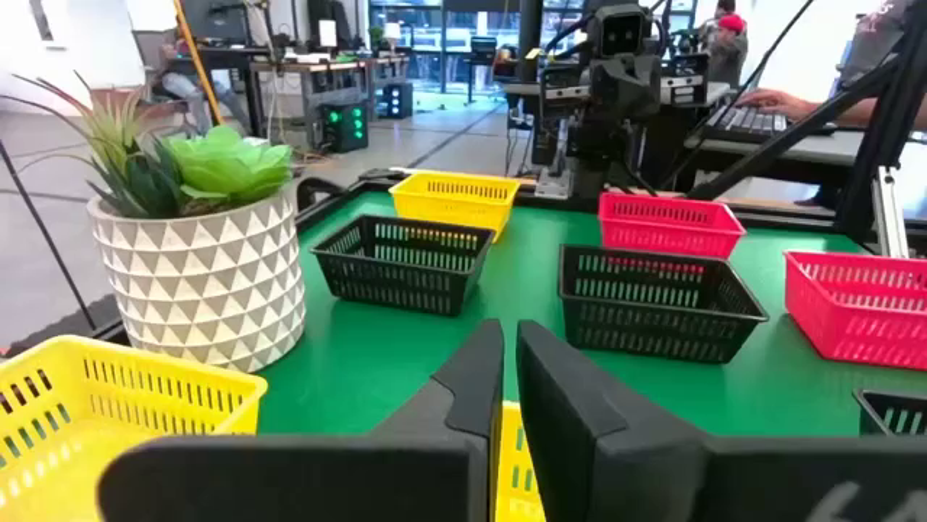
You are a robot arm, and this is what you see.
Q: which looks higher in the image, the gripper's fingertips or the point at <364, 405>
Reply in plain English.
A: The gripper's fingertips are higher in the image.
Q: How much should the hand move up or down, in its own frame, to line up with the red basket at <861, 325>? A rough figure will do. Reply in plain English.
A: For the arm to point straight at the red basket at <861, 325>, its up/down shift in the gripper frame is 0.12 m down.
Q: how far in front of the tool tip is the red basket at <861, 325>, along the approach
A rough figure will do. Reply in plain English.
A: 0.24 m forward.
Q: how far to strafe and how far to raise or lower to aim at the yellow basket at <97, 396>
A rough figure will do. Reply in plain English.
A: About 0.24 m to the left and 0.12 m down.
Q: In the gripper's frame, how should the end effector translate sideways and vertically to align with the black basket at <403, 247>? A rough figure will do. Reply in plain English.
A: The in-plane displacement from the gripper axis to the black basket at <403, 247> amounts to 0.08 m to the left and 0.10 m down.
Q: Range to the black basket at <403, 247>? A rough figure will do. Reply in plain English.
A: The depth is 0.52 m.
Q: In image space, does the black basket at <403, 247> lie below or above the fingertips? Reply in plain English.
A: In the photo, the black basket at <403, 247> is above the fingertips.
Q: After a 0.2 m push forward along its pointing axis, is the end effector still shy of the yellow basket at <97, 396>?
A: No
